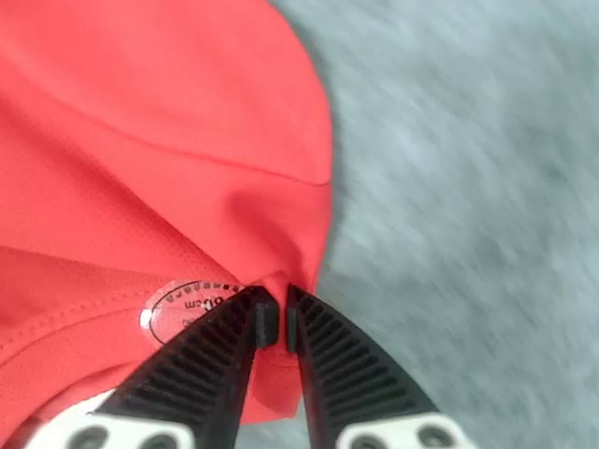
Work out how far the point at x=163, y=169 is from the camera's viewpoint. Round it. 12cm.
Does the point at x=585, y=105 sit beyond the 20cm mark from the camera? Nope.
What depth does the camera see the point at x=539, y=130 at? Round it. 12cm.
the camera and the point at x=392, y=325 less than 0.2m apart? Yep.
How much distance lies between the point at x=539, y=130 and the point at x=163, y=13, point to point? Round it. 11cm.
